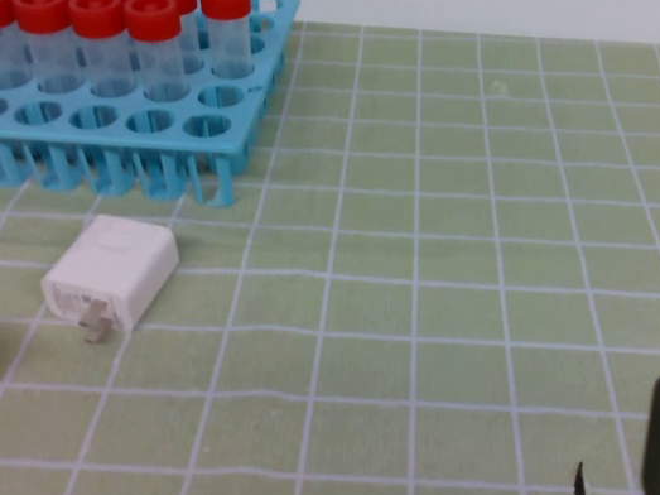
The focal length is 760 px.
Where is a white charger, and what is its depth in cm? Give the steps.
Location: (112, 274)
Endpoints: (74, 322), (148, 223)
Size in the image = sqrt((148 - 74)**2 + (322 - 223)**2) = 124 px
True size ~ 6.0 cm
Depth = focal length * true size / size in the image = 760 * 6.0 / 124 = 36.8 cm
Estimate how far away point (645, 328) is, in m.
0.401
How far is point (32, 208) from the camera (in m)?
0.445
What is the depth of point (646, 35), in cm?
62.6
